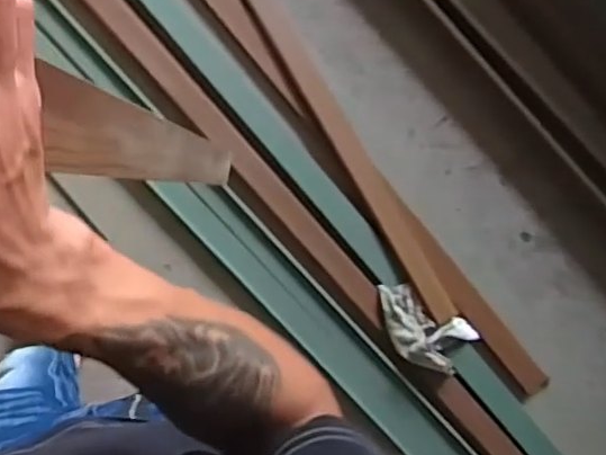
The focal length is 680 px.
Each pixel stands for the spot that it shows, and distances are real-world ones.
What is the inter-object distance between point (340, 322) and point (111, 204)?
0.536m

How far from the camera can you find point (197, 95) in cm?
138.8

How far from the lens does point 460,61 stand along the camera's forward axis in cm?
150.2

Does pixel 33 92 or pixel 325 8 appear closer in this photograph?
pixel 33 92

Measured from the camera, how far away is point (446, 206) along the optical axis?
151.4 centimetres

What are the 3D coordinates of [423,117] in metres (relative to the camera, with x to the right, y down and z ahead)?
(0.241, -0.220, 1.410)

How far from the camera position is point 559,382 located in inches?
62.72

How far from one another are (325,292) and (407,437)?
0.358m

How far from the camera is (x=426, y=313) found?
1433 millimetres

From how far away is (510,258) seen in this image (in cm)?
154.1

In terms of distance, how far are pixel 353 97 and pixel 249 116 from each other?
22.0 centimetres

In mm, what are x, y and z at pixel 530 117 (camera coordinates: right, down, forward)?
(473, -228, 1480)

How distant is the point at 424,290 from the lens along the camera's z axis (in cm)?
143.4

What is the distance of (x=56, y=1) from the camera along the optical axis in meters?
1.374

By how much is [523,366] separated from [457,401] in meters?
0.166

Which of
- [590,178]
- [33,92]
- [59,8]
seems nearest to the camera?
[33,92]

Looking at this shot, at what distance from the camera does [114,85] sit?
1370 mm

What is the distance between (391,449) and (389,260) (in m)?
0.396

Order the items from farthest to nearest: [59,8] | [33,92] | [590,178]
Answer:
[590,178], [59,8], [33,92]

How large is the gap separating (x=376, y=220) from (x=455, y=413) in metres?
0.444

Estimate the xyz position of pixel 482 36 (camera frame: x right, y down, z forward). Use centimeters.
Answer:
(36.2, -38.4, 143.3)

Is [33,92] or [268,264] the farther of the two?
[268,264]
